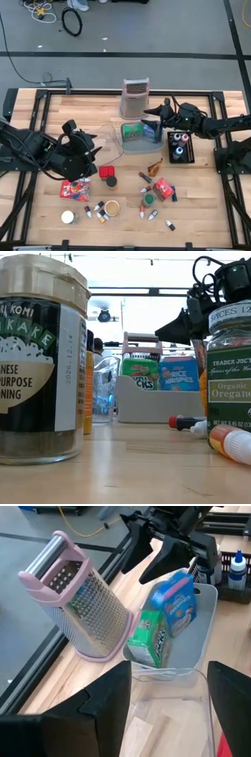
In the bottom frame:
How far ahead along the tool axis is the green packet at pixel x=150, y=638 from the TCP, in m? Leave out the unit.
0.245
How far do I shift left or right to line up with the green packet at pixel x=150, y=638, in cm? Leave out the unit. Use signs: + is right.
-1.1
